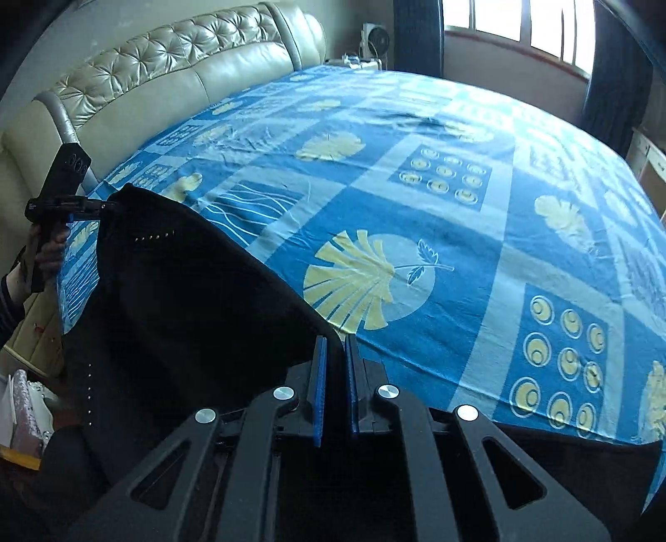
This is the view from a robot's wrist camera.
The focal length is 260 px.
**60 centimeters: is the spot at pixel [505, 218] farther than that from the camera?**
No

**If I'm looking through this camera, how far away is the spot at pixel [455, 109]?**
About 58.6 centimeters.

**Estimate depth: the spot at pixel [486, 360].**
Maybe 19.2 centimeters.

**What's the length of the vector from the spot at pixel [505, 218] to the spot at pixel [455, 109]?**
It comes to 53.4 centimeters.

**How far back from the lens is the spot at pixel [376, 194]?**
It's roughly 33.7 centimeters from the lens.

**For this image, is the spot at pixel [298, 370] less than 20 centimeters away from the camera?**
Yes

